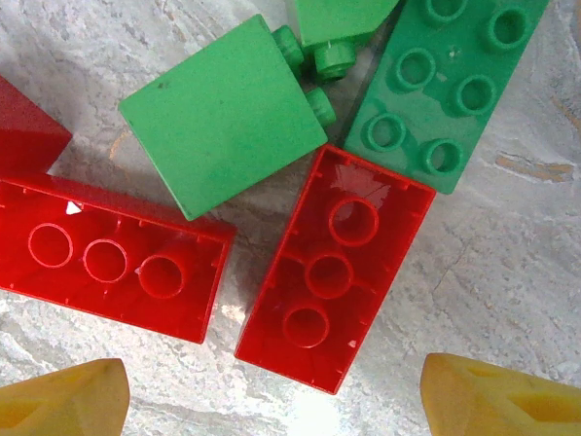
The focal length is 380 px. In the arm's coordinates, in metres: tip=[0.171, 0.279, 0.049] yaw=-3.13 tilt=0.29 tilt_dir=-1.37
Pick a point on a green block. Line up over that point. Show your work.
Green block: pixel (220, 115)
Where the gripper would land: (277, 348)
Offset right in the picture ≈ -0.011 m
Offset up in the picture ≈ 0.062 m
Picture right, in the arm's axes = (cos(yaw), sin(yaw)) = (cos(-3.13), sin(-3.13)) = (-1.000, -0.012)
Picture up, in the arm's axes = (-sin(yaw), cos(yaw)) = (0.012, -1.000)
Move = offset right · picture right + offset up · picture up = -0.011 · (-1.000, -0.012) + 0.062 · (0.012, -1.000) = (0.012, -0.062) m
Target = tip + move = (0.171, 0.279) + (0.012, -0.062) = (0.183, 0.217) m
Length of the move = √(0.012² + (-0.062)²) = 0.063 m
Lined up to begin with (within 0.02 m)? 0.063 ≥ 0.02, so no
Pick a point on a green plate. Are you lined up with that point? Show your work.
Green plate: pixel (450, 86)
Where the gripper would land: (277, 348)
Offset right in the picture ≈ 0.044 m
Offset up in the picture ≈ 0.069 m
Picture right, in the arm's axes = (cos(yaw), sin(yaw)) = (cos(-3.13), sin(-3.13)) = (-1.000, -0.012)
Picture up, in the arm's axes = (-sin(yaw), cos(yaw)) = (0.012, -1.000)
Move = offset right · picture right + offset up · picture up = 0.044 · (-1.000, -0.012) + 0.069 · (0.012, -1.000) = (-0.043, -0.070) m
Target = tip + move = (0.171, 0.279) + (-0.043, -0.070) = (0.128, 0.209) m
Length of the move = √((-0.043)² + (-0.070)²) = 0.082 m
Lined up (within 0.02 m)? 0.082 ≥ 0.02, so no
